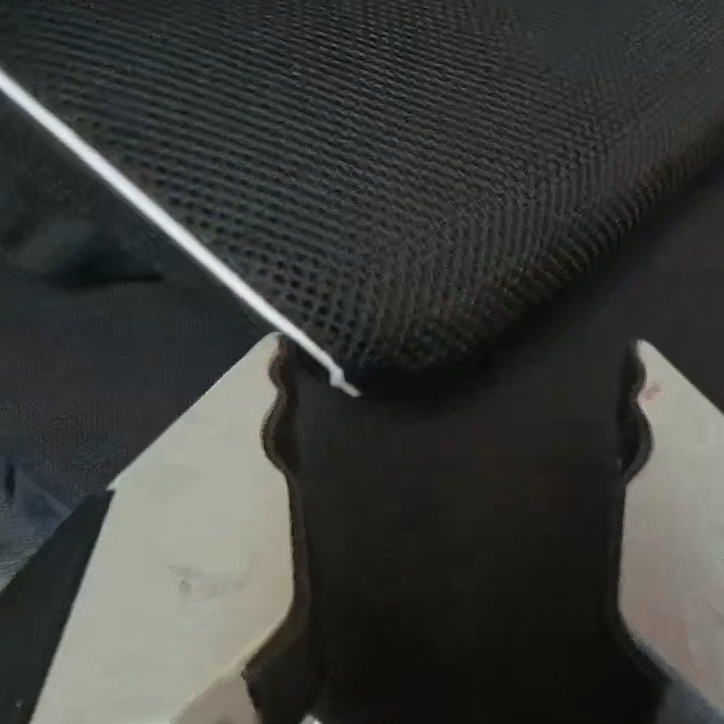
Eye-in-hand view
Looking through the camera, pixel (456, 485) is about 7.7 in away.
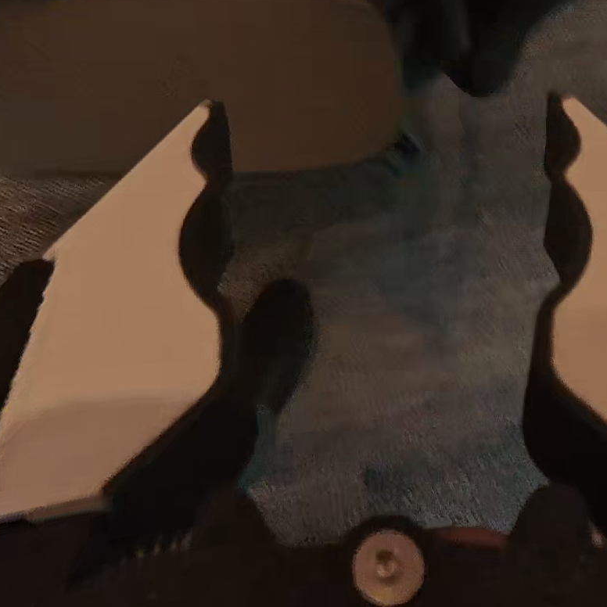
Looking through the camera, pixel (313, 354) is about 39.2 in away.
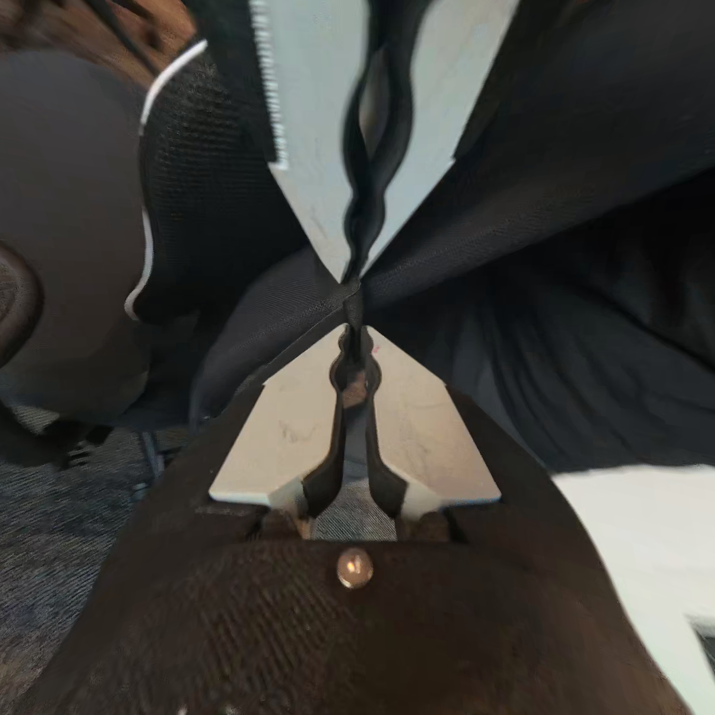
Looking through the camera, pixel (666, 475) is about 41.6 in away.
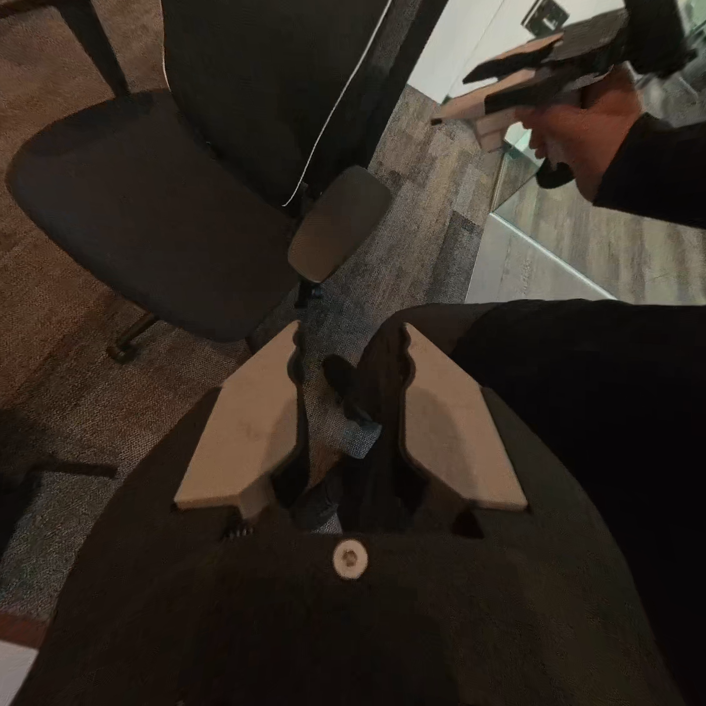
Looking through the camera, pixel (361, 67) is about 16.6 in away.
